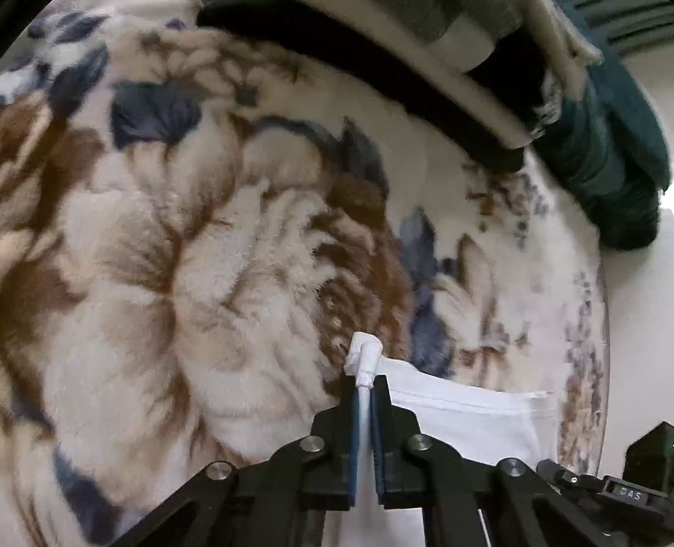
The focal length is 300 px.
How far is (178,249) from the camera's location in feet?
0.329

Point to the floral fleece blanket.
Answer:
[161, 265]

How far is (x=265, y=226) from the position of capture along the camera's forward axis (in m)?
0.122

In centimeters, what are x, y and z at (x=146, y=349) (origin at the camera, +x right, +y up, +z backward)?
(-6.3, -2.3, -8.2)

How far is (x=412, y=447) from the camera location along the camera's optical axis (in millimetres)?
71

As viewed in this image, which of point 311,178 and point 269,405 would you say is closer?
point 269,405

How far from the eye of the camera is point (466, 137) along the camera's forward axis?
8.50 inches

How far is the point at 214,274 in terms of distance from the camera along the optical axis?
10.6cm

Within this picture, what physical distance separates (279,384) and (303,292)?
39mm

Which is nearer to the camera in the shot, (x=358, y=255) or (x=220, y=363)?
(x=220, y=363)

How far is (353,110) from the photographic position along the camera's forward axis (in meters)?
0.162

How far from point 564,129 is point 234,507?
0.497 metres

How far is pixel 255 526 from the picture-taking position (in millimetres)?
43

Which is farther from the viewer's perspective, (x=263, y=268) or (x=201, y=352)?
(x=263, y=268)

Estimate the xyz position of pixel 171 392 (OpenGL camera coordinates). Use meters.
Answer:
(-0.057, -0.039, -0.085)

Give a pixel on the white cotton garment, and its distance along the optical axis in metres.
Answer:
(461, 422), 0.147 metres

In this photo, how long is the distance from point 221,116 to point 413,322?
0.458ft

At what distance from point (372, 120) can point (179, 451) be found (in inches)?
7.60

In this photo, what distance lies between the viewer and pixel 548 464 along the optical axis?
0.575ft
